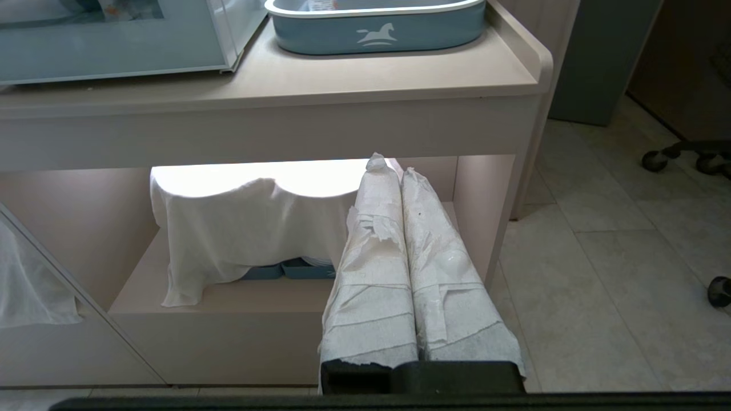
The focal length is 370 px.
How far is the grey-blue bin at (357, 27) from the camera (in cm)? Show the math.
Physical span ≈ 31.3 cm
Opposite edges: (274, 27), (484, 27)
Span in the image = 484 - 274 = 210 px
Distance = focal length * physical span / span in the image = 370 * 31.3 / 210 = 55.1 cm
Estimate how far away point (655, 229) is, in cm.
142.3
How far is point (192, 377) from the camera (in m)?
1.014
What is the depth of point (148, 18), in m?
0.449
